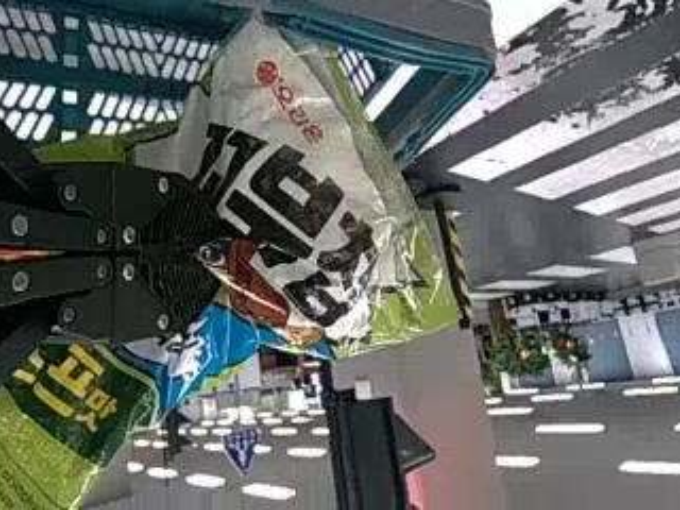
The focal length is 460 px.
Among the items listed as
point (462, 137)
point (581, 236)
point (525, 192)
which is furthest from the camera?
point (581, 236)

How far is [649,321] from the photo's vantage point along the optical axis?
13.107 metres

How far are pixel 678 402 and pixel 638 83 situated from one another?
31.438 ft

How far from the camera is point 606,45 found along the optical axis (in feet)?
5.525

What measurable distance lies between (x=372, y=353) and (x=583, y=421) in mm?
7422

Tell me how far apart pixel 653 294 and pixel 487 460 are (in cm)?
1292.8

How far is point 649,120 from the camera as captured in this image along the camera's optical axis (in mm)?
2336

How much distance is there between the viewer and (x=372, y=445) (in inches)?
73.68

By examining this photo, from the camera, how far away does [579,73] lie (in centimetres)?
184.8

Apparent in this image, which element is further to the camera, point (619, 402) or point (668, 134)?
point (619, 402)

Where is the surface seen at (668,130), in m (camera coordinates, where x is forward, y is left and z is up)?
(2.481, -1.851, 0.703)

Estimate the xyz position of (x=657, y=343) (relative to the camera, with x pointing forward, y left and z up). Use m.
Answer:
(12.902, -9.274, -2.581)

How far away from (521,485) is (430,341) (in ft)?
11.534

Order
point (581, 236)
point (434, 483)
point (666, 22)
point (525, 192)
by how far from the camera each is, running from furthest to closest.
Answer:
point (581, 236) → point (525, 192) → point (434, 483) → point (666, 22)

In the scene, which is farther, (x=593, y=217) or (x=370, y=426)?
(x=593, y=217)

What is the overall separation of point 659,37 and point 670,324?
14151 mm

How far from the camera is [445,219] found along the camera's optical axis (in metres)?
3.013

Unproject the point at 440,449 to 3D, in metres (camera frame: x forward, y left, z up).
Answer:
(2.697, -0.599, -1.153)

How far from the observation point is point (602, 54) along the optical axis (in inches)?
68.03

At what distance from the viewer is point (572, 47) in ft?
5.510

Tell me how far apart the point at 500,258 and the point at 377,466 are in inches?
159.51

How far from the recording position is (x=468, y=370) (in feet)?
9.957

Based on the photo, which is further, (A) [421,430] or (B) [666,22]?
(A) [421,430]
